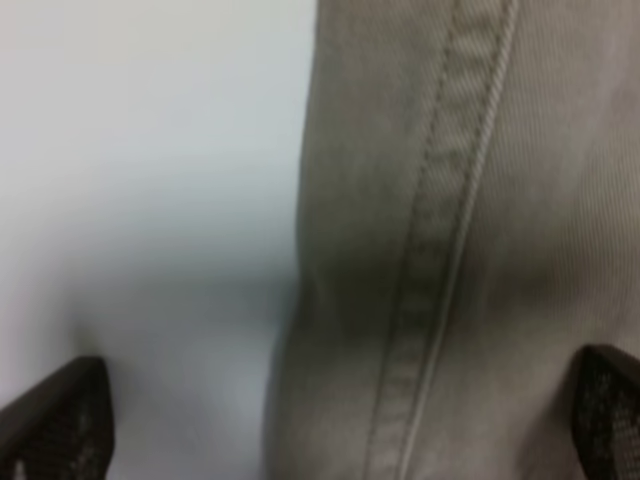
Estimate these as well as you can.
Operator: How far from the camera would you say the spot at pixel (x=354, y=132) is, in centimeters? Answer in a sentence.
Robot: The spot at pixel (x=354, y=132) is at a depth of 10.7cm.
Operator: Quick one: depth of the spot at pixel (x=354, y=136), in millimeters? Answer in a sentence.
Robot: The depth of the spot at pixel (x=354, y=136) is 107mm.
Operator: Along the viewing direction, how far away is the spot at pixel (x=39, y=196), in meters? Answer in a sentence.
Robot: The spot at pixel (x=39, y=196) sits 0.108m from the camera.
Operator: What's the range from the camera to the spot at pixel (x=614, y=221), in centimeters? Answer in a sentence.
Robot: The range from the camera to the spot at pixel (x=614, y=221) is 11.6cm.
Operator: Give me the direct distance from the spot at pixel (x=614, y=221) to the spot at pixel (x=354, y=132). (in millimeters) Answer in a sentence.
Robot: The straight-line distance between the spot at pixel (x=614, y=221) and the spot at pixel (x=354, y=132) is 53mm.
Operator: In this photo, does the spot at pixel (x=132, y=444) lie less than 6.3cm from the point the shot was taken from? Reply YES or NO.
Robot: NO
